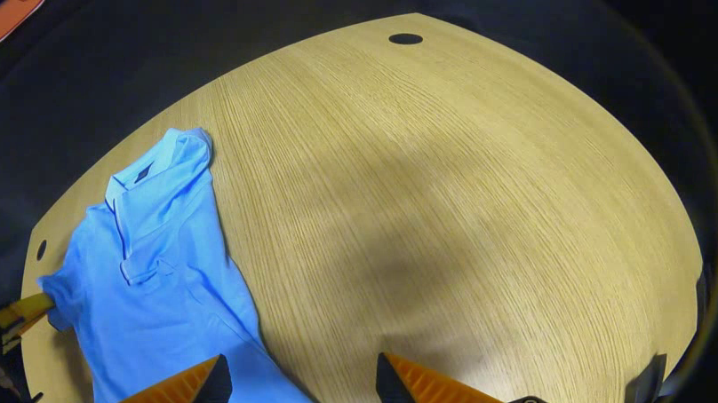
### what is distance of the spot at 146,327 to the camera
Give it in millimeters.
180mm.

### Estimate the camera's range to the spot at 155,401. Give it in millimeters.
61mm.

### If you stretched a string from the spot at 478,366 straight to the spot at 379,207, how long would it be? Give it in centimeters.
14.5cm.

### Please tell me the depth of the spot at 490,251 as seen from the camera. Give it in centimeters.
18.0cm.

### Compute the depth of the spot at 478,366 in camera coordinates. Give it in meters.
0.138m.

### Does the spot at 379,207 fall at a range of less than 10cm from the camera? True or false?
False.

